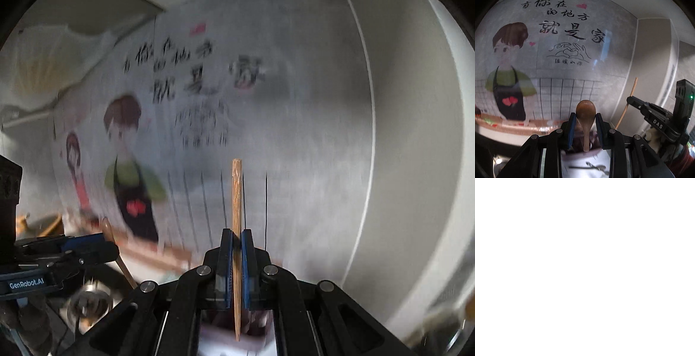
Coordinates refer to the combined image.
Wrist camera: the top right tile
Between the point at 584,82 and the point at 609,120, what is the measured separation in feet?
1.058

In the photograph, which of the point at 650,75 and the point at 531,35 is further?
the point at 650,75

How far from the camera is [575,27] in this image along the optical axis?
215 mm

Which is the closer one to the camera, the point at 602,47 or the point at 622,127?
the point at 602,47

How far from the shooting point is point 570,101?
1.120ft

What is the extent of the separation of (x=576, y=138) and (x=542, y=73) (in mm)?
279

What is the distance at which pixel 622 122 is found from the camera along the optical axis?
1.341 ft

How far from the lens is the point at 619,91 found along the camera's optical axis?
1.356 ft

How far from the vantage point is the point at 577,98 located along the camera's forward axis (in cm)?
34.5

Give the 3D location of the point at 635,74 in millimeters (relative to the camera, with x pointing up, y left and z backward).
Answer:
(87, -235, -339)

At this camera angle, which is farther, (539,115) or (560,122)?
(560,122)

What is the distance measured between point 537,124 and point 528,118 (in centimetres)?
5.2

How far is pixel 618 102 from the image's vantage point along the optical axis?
0.446 meters

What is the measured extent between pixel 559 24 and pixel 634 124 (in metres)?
0.506

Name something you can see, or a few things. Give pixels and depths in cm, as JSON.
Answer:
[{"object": "blurred cup-like holder", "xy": [581, 153], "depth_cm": 24.7}, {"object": "brown wooden spoon", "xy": [585, 111], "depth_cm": 12.0}, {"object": "wall mural", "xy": [544, 54], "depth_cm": 22.5}]

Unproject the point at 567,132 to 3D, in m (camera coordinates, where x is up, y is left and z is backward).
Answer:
(-0.039, 0.018, -0.075)

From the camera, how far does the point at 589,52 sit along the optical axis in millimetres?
273

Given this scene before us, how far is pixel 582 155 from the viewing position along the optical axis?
263mm
